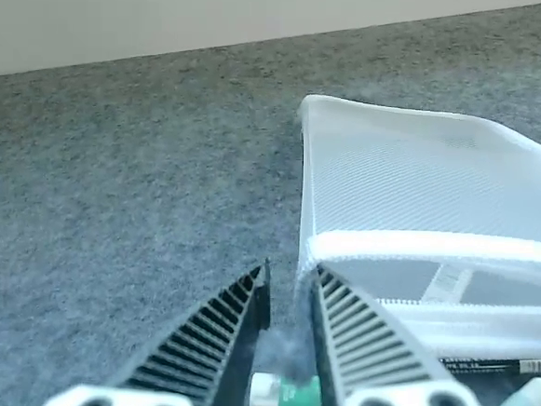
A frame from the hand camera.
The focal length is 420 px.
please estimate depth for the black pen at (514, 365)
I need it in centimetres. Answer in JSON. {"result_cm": 18.2}
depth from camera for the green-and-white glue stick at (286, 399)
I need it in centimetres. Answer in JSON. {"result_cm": 16.9}
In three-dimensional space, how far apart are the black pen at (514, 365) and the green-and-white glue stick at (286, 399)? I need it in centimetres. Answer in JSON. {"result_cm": 10.2}
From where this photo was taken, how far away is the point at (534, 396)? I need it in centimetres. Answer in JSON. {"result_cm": 16.9}
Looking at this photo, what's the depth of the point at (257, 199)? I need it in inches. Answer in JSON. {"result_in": 10.8}
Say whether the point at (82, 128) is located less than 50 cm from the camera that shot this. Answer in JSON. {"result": true}
